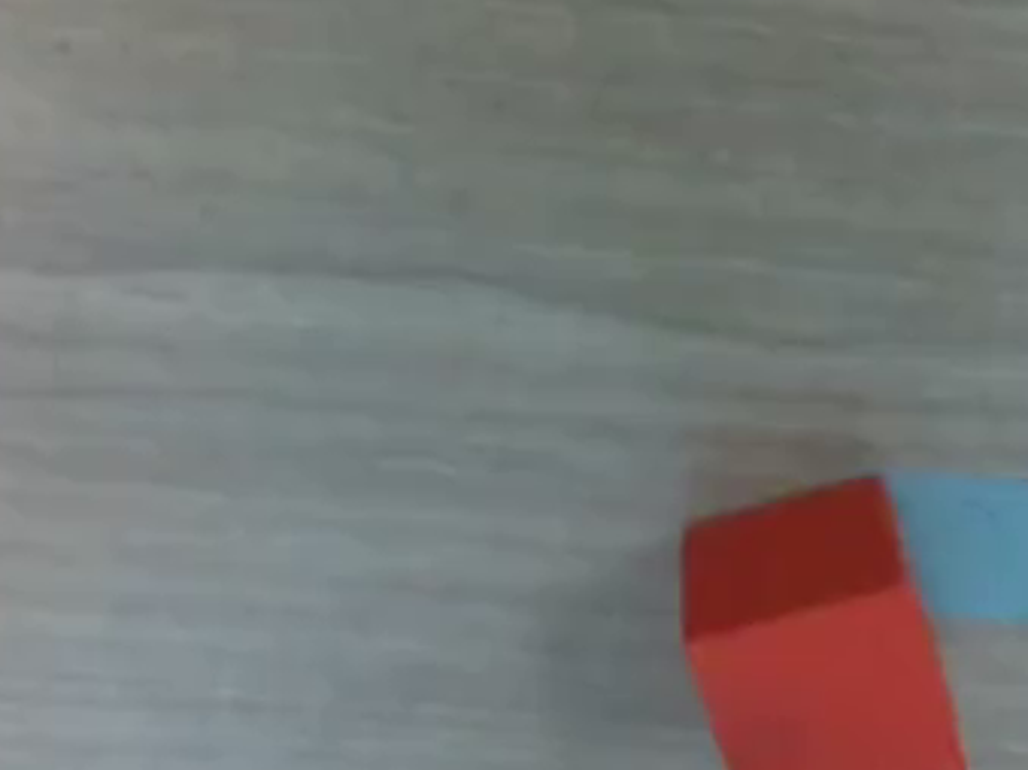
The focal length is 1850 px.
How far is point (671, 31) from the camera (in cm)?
19.8
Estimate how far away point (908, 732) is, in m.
0.198
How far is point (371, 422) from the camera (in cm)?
21.6
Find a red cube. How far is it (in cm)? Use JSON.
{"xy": [808, 635], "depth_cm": 19.5}
